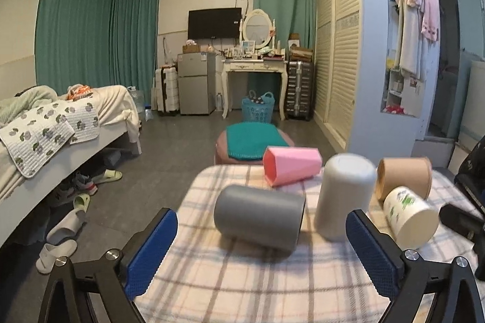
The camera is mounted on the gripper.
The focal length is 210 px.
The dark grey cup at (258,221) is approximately 2.7 inches in width.
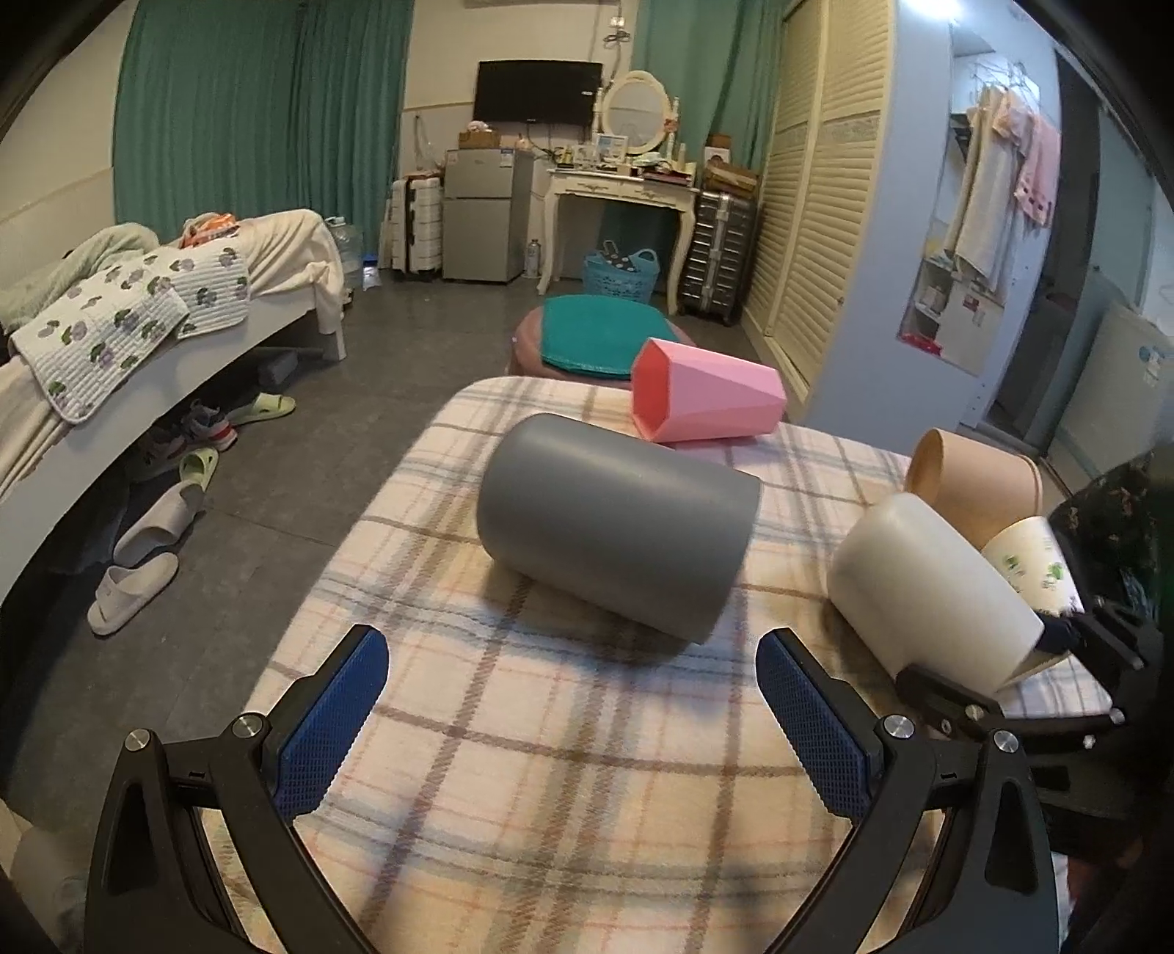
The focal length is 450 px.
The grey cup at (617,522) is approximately 2.5 inches in width.
